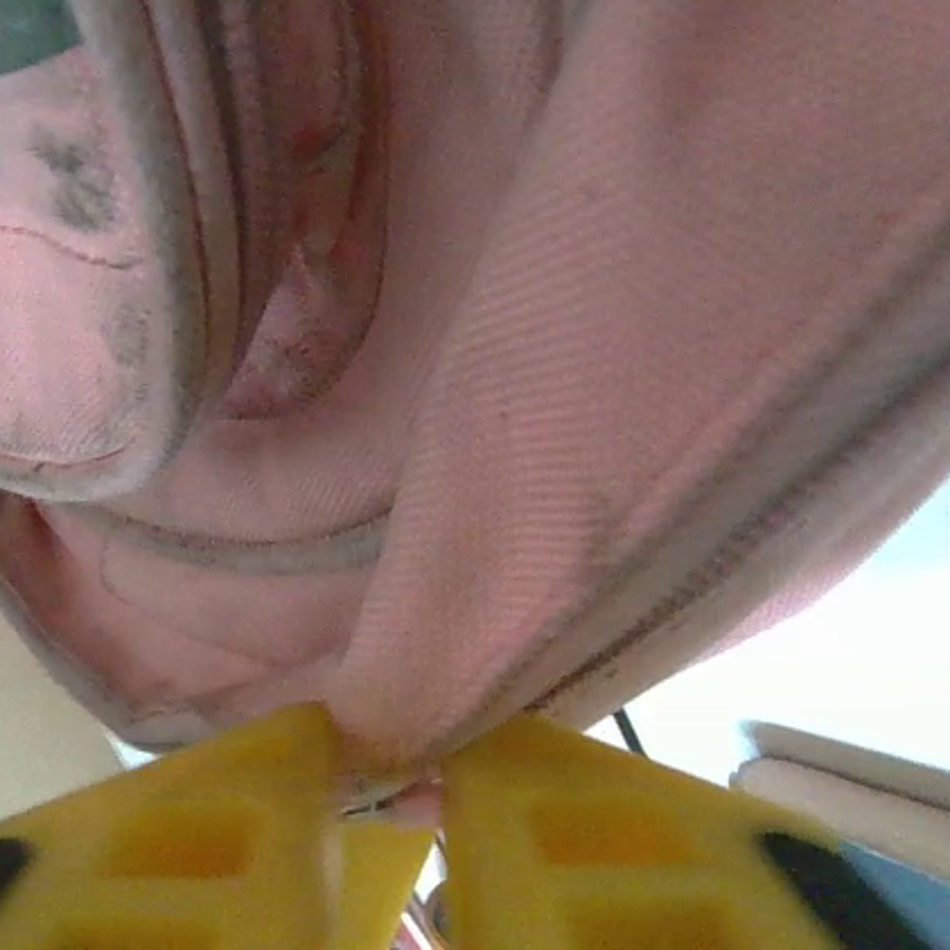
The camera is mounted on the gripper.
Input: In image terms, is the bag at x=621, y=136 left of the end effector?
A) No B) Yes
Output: A
